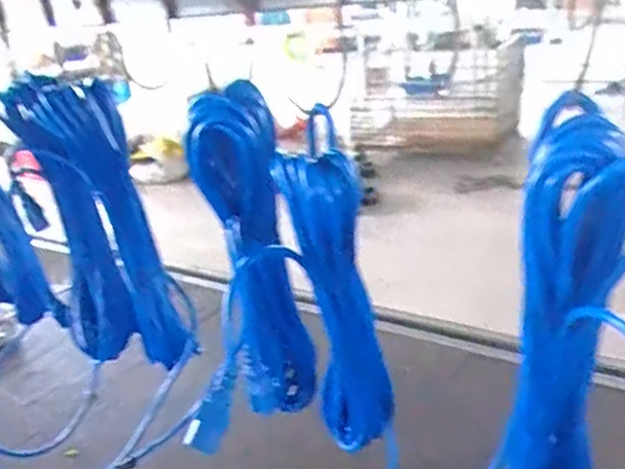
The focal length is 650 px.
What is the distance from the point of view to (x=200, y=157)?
1.803 feet

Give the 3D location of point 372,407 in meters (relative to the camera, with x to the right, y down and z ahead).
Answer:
(0.060, 0.174, 0.657)

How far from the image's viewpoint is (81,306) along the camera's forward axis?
2.683 ft

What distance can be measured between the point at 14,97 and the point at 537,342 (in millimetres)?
580

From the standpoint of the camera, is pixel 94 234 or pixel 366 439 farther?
pixel 94 234

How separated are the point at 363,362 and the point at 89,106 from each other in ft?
1.246

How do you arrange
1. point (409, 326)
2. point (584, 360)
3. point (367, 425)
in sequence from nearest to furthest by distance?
1. point (584, 360)
2. point (367, 425)
3. point (409, 326)

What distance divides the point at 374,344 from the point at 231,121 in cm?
24.8

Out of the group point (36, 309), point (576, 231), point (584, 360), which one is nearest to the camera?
point (576, 231)

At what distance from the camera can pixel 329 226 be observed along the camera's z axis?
505mm

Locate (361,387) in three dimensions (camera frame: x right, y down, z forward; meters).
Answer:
(0.049, 0.152, 0.645)

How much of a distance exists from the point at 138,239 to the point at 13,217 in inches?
7.68

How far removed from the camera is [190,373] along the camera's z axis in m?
0.781

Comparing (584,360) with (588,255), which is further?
(584,360)

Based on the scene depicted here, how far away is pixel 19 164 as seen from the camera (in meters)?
0.746

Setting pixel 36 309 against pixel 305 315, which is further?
pixel 36 309

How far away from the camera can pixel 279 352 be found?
0.689 meters

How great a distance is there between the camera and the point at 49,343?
1.470 meters

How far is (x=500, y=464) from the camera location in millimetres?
538

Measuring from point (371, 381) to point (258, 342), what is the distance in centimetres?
12.0

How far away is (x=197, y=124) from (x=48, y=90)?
22.5 centimetres

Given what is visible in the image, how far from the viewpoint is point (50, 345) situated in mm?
1473

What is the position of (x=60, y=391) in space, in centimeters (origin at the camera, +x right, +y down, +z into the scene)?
(-51.9, 32.4, 134.2)
